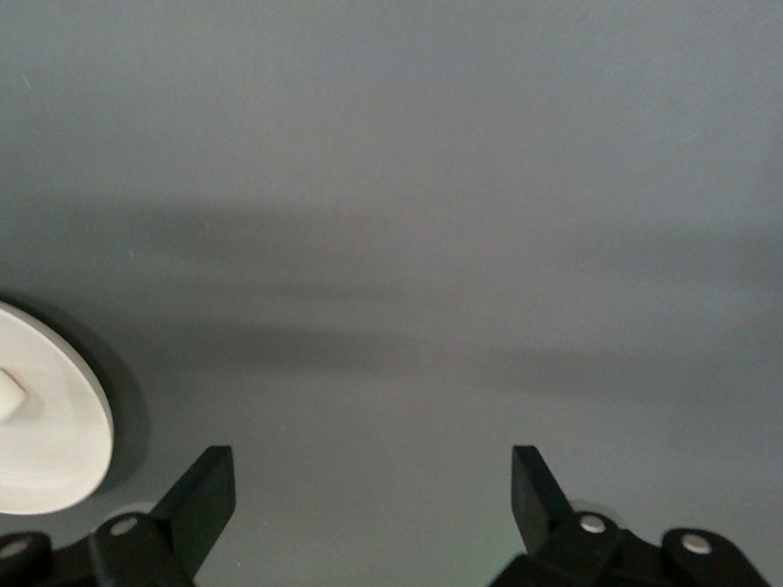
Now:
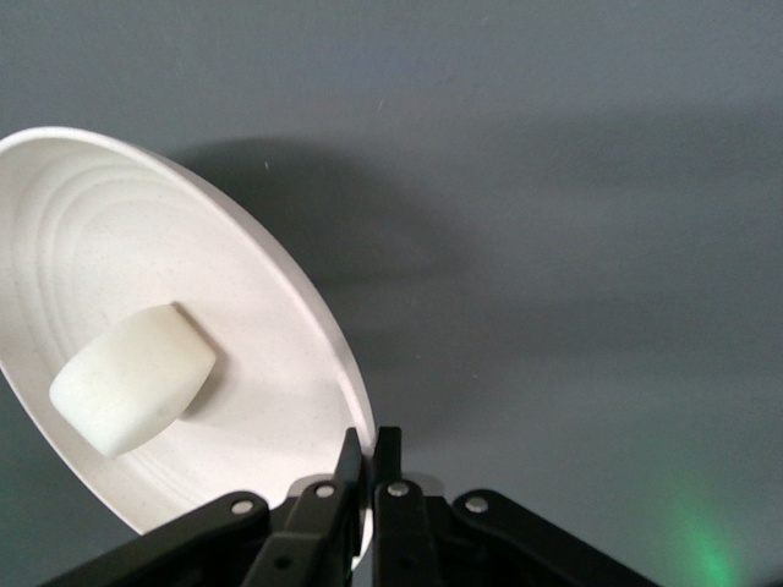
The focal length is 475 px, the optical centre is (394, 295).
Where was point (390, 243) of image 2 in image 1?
[216, 321]
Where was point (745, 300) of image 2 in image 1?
[484, 401]
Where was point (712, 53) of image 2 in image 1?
[428, 226]
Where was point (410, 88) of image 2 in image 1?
[228, 220]
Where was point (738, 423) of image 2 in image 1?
[498, 502]
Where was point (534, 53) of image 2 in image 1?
[309, 210]
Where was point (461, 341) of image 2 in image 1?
[271, 401]
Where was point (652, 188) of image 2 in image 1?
[401, 309]
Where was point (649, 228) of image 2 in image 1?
[403, 336]
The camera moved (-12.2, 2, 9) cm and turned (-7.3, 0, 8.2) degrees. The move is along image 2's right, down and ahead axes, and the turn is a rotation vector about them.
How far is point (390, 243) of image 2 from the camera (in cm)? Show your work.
Match in image 1: (216, 321)
Lens distortion: small
Without the rotation = (216, 321) rotated by (7.3, 0, -8.2) degrees = (218, 286)
Disparity in x = 218 - 390 = -172 px
Pixels from centre = 218 - 394 = -176 px
Depth = (focal length * move right - pixels from centre * move ahead) / disparity = (475 * (-12.2) - (-176) * 9) / (-172) = (-5795 - (-1584)) / (-172) = -4211 / (-172) = 24.5 cm
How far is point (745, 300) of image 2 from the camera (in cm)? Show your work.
Match in image 1: (484, 401)
Lens distortion: small
Without the rotation = (484, 401) rotated by (7.3, 0, -8.2) degrees = (492, 326)
Disparity in x = 492 - 745 = -253 px
Pixels from centre = 492 - 394 = 98 px
Depth = (focal length * move right - pixels from centre * move ahead) / disparity = (475 * (-12.2) - 98 * 9) / (-253) = (-5795 - 882) / (-253) = -6677 / (-253) = 26.4 cm
